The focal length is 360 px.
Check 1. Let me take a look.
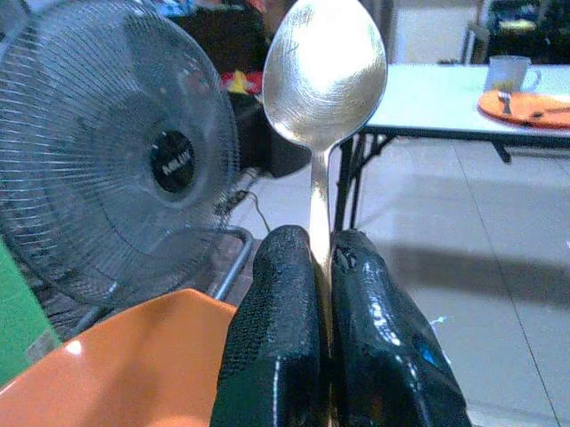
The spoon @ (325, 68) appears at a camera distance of 127 mm.
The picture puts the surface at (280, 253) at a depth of 78 mm.
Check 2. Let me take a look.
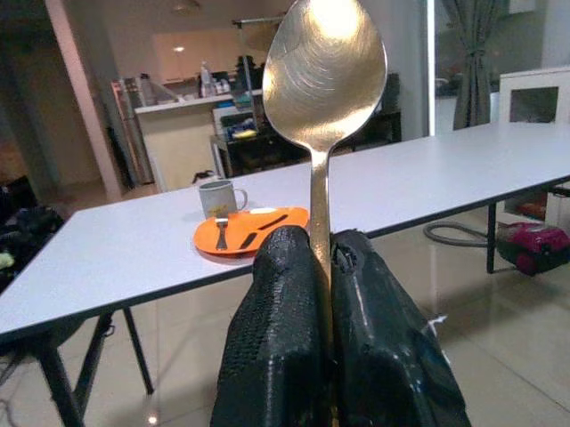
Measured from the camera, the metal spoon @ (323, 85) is 128 mm away.
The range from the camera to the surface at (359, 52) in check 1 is 128 mm.
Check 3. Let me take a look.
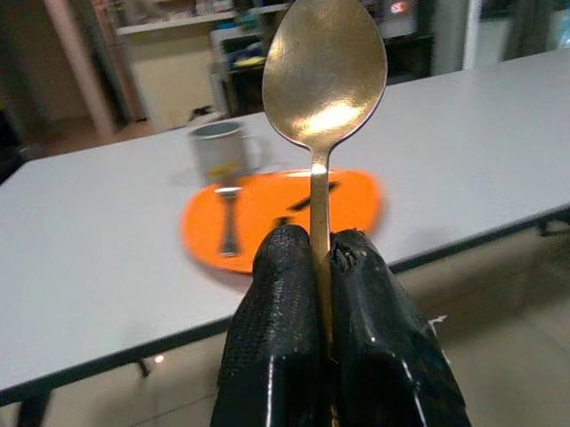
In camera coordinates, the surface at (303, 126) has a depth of 124 mm.
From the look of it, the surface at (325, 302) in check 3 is 77 mm from the camera.
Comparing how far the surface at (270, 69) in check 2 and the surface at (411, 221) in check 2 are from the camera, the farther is the surface at (411, 221) in check 2.
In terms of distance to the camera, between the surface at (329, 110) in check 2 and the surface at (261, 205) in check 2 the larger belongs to the surface at (261, 205) in check 2.
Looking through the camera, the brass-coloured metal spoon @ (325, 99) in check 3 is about 123 mm away.
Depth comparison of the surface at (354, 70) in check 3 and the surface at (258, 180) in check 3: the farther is the surface at (258, 180) in check 3.
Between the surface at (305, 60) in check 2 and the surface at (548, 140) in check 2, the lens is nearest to the surface at (305, 60) in check 2.
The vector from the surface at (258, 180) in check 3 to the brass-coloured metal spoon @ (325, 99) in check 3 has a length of 346 mm.
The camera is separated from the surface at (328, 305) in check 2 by 72 mm.
